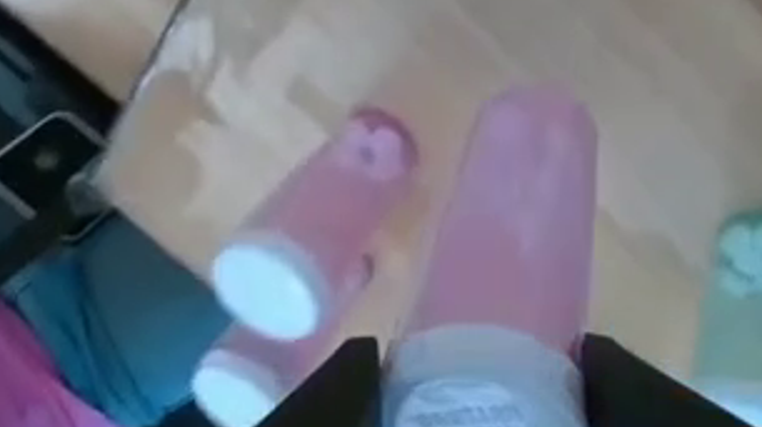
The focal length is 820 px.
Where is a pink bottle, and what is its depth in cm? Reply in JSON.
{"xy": [483, 420], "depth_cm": 10.1}
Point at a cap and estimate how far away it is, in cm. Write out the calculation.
Location: (268, 278)
Endpoints: (229, 242), (315, 329)
Apparent size = sqrt((315 - 229)^2 + (329 - 242)^2) = 122 px
True size ≈ 2.7 cm
Distance = focal length * true size / apparent size = 820 * 2.7 / 122 = 18.1 cm
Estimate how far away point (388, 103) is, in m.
0.212
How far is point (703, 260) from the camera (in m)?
0.201
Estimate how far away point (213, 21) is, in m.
0.219
